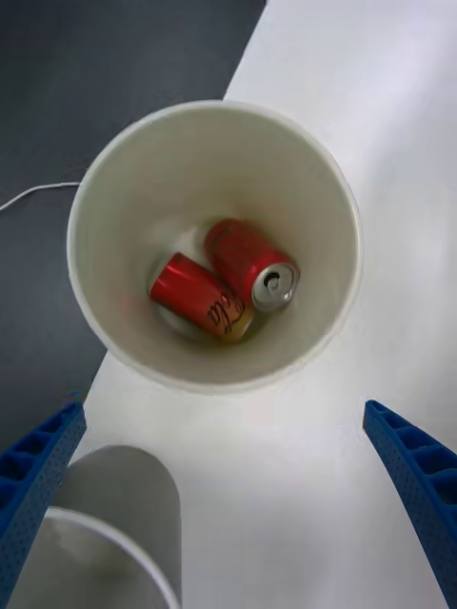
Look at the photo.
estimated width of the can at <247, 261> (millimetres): 63
